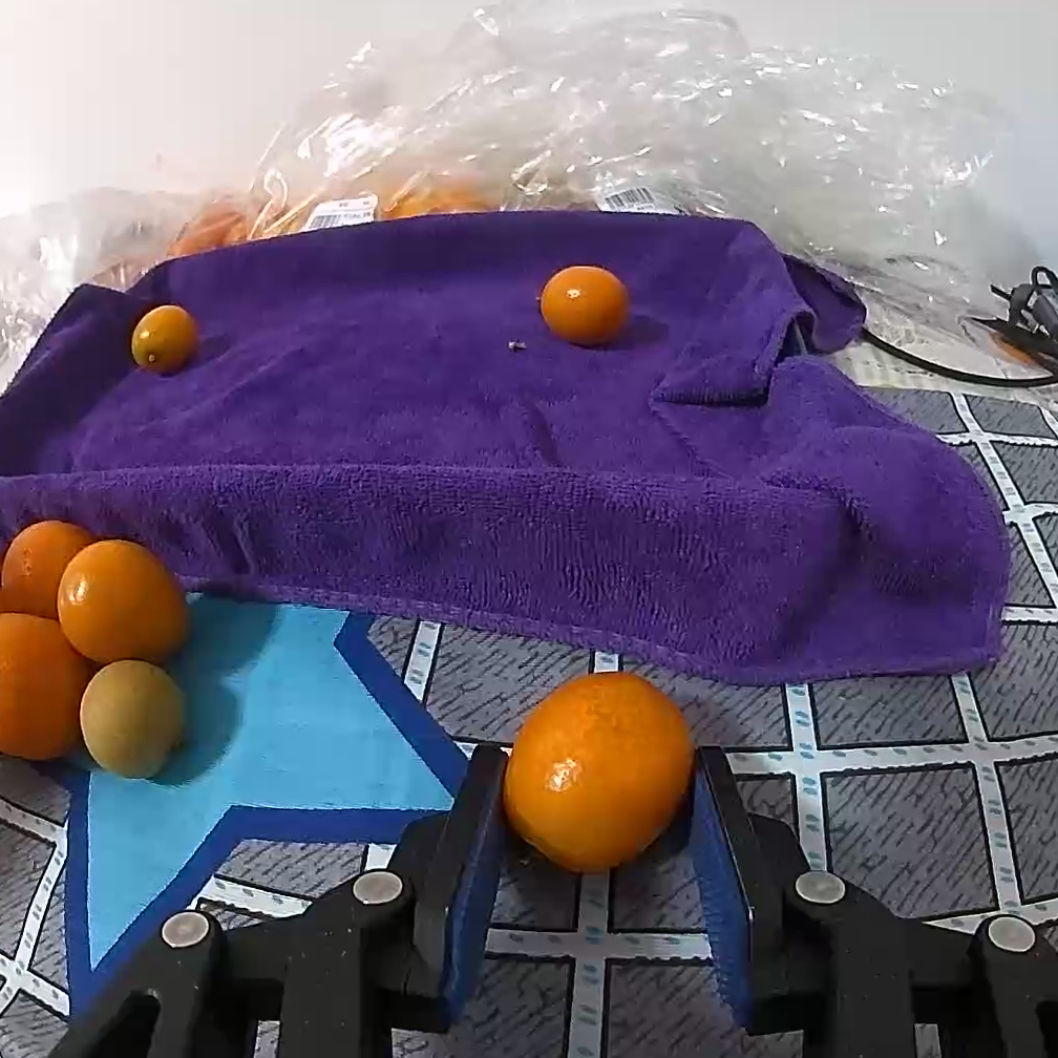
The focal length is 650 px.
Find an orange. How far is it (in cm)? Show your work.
Pixel: (599, 760)
Opposite edges: (534, 846), (661, 693)
Size in the image = sqrt((661 - 534)**2 + (846 - 693)**2) = 199 px
Real size ~ 3.3 cm
Depth = focal length * real size / size in the image = 650 * 3.3 / 199 = 10.8 cm
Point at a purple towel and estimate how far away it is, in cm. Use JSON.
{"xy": [688, 495], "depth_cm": 12.5}
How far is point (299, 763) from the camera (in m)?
0.127
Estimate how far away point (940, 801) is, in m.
0.117
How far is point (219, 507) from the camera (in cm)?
13.5
